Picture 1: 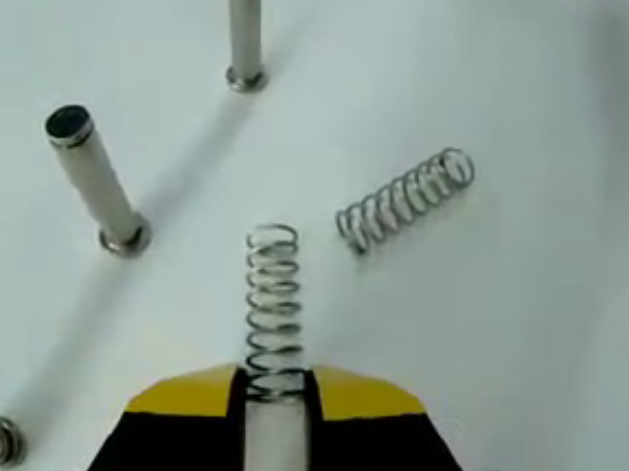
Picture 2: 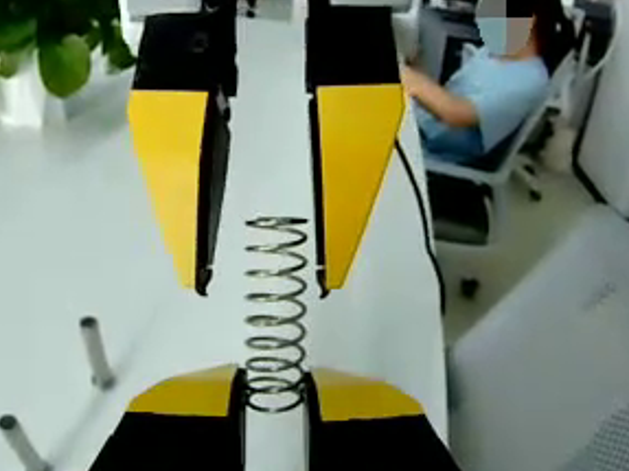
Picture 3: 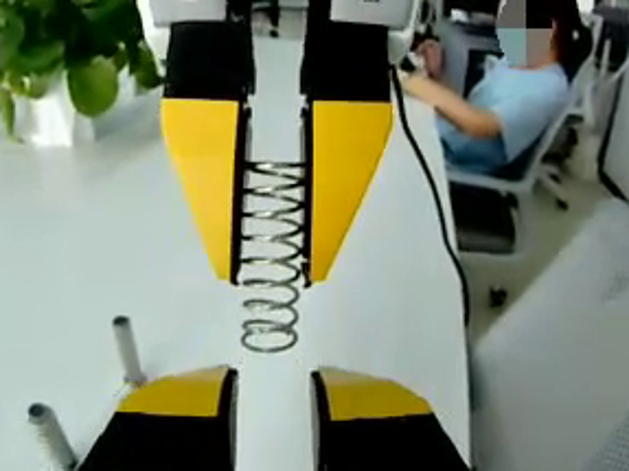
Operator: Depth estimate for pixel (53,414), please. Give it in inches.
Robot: I'd say 8 inches.
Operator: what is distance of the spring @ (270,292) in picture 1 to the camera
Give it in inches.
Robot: It's about 6 inches away.
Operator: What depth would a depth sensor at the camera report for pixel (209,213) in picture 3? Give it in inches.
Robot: 4 inches, roughly.
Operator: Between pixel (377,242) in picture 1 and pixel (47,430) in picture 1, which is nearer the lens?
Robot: That's pixel (47,430) in picture 1.
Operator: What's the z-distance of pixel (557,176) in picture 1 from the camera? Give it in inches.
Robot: The camera is 7 inches from pixel (557,176) in picture 1.
